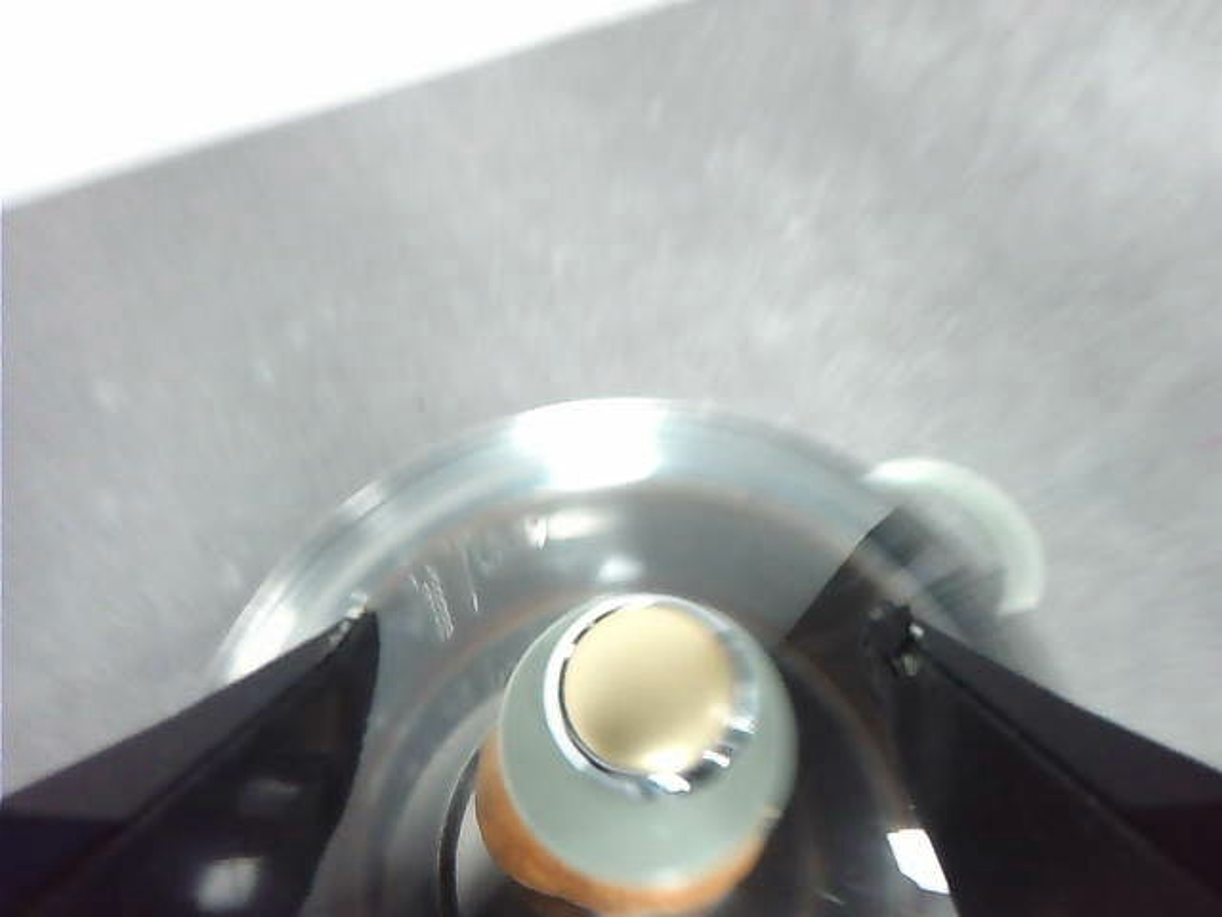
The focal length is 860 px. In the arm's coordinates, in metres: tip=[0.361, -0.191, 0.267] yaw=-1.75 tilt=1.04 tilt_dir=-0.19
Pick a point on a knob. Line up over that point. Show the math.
Knob: at (652, 698)
Where the gripper would land: (623, 785)
Gap right in the image ≈ 0.006 m
Gap up in the image ≈ 0.016 m
Image right, in the arm's axes = (cos(yaw), sin(yaw)) = (cos(-1.75), sin(-1.75)) = (-0.178, -0.984)
Image up, in the arm's axes = (-sin(yaw), cos(yaw)) = (0.984, -0.178)
Move = gap right * image right + gap up * image up = 0.006 * (-0.178, -0.984) + 0.016 * (0.984, -0.178) = (0.015, -0.009) m
New position = tip + move = (0.361, -0.191) + (0.015, -0.009) = (0.376, -0.200) m
Distance to move = sqrt(0.015^2 + (-0.009)^2) = 0.017 m
Lined up already (within 0.02 m)? 0.017 < 0.02, so yes
